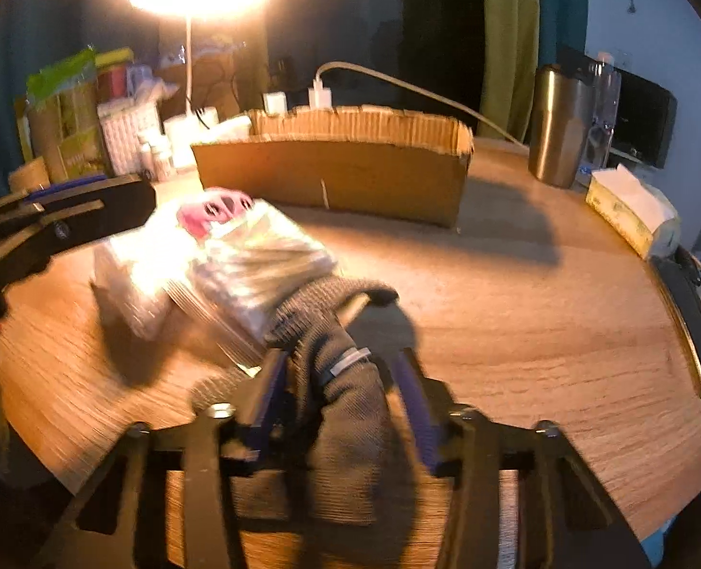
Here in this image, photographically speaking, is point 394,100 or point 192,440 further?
point 394,100

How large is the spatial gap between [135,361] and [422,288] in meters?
0.183

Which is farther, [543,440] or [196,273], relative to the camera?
[196,273]

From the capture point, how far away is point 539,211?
25.7 centimetres

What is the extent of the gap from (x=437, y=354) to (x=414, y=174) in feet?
0.428

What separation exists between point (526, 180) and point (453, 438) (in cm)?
36.3

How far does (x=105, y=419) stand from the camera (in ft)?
0.354

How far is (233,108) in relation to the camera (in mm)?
432

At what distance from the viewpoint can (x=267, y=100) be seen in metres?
0.362

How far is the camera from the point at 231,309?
139 mm

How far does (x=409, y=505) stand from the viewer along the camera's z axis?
0.093 m

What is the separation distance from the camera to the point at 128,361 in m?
0.137

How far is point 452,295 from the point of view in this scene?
0.176 m

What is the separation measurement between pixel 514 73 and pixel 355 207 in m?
0.842

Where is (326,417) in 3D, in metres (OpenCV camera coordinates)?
(-0.009, 0.050, 0.103)

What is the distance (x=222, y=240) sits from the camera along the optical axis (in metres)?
0.158

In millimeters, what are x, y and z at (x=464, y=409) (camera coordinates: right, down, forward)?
(34, 37, 77)

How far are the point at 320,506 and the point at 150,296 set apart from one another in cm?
13.8

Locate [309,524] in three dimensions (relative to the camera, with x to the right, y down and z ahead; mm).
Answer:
(-15, 94, 87)

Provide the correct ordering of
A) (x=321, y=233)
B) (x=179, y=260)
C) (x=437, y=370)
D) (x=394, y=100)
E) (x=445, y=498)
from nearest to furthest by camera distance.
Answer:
(x=445, y=498)
(x=437, y=370)
(x=179, y=260)
(x=321, y=233)
(x=394, y=100)

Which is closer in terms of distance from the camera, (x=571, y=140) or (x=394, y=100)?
(x=571, y=140)

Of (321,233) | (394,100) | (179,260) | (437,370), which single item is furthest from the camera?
(394,100)

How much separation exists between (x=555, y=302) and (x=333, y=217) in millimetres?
188
